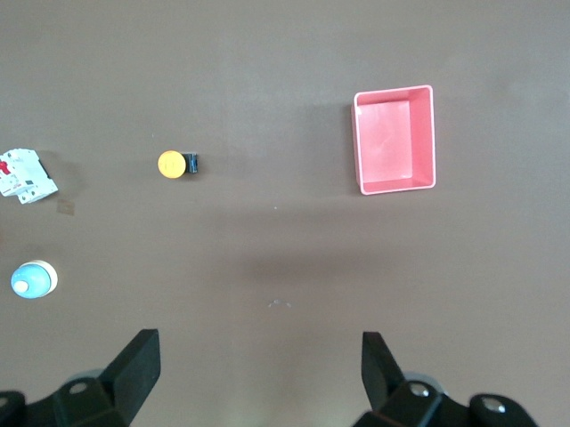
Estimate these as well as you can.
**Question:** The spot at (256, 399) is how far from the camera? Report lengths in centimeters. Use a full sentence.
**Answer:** The z-distance from the camera to the spot at (256, 399) is 64.3 cm.

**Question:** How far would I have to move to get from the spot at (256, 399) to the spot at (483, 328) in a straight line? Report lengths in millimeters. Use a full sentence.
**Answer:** The direct distance between the spot at (256, 399) and the spot at (483, 328) works out to 434 mm.

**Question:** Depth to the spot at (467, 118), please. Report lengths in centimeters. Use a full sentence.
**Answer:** From where the picture was taken, the spot at (467, 118) is about 54.6 cm away.

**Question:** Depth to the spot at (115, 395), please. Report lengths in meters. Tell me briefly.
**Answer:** The depth of the spot at (115, 395) is 0.113 m.

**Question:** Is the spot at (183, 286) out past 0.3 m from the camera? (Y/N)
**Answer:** Y

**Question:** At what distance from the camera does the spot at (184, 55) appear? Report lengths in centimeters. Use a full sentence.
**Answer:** Along the camera's viewing axis, the spot at (184, 55) is 53.2 cm out.

